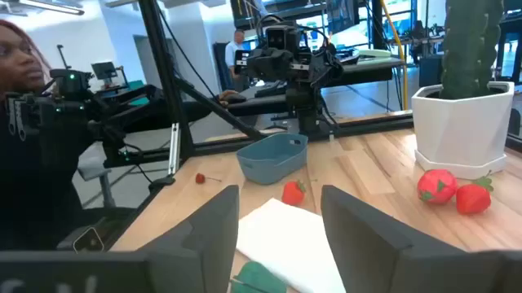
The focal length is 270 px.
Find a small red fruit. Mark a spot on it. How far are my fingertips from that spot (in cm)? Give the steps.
Where the fingertips would meet: pixel (285, 192), depth ≈ 10.9 cm
Small red fruit: pixel (437, 181), depth ≈ 37.0 cm
Forward = object depth − fingertip depth = 37.0 − 10.9 = 26.1 cm
Right of the fingertips ≈ 24.0 cm
Down from the fingertips ≈ 2.9 cm
Total distance = √(forward² + right² + down²) = √(26.1² + 24.0² + 2.9²) = 35.6 cm
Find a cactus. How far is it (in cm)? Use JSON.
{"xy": [474, 15], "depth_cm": 38.5}
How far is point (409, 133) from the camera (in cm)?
67.0
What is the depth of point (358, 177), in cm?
50.2
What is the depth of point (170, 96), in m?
0.721
